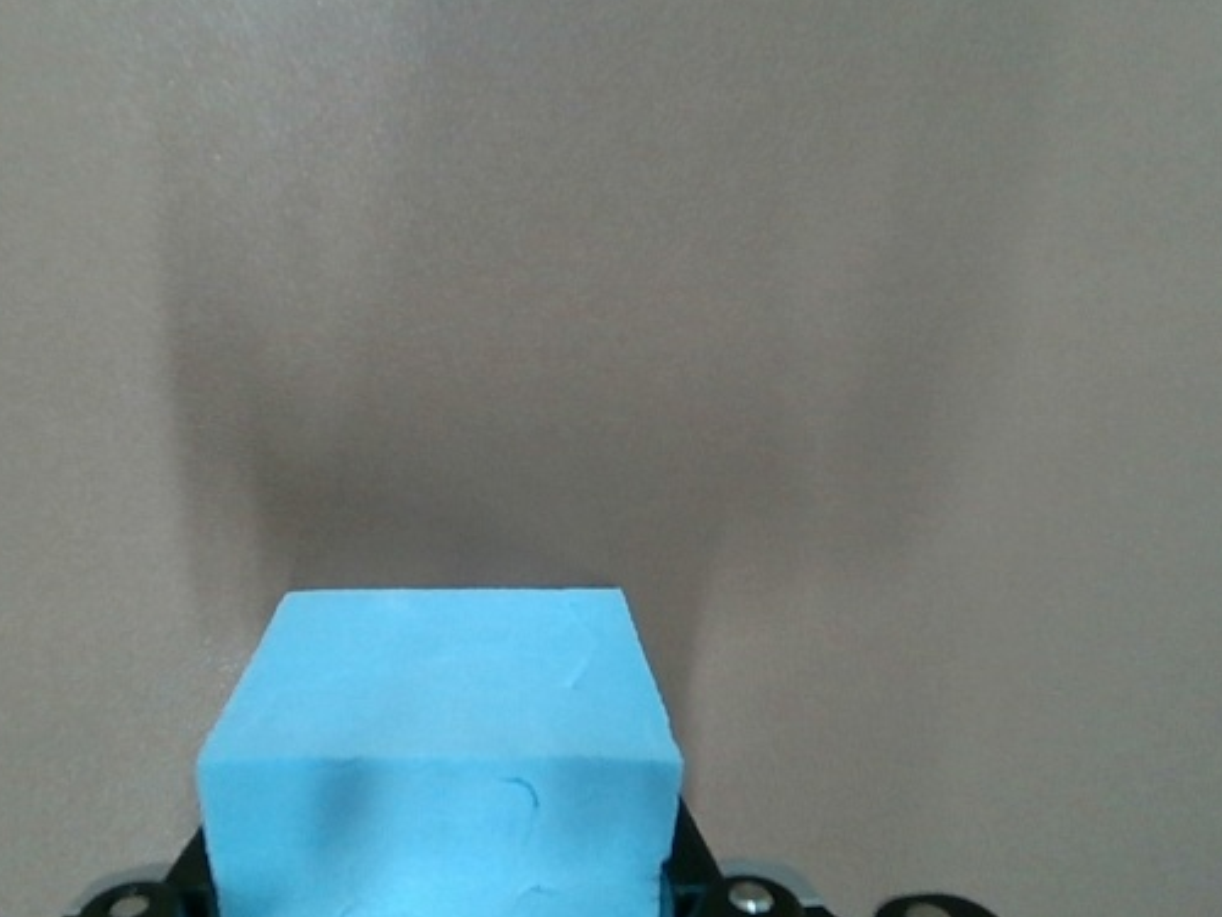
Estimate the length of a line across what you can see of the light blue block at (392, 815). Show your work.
Real size ~ 5.8 cm
Opposite edges: (204, 815), (673, 815)
Apparent size = 673 - 204 = 469 px
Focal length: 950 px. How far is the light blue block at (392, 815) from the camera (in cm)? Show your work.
Distance = focal length * real size / apparent size = 950 * 5.8 / 469 = 11.7 cm
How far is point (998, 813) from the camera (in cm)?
19.0
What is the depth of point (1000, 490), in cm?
17.4
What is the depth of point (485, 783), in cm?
11.7
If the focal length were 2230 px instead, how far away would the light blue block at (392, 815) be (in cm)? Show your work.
Distance = focal length * real size / apparent size = 2230 * 5.8 / 469 = 27.6 cm
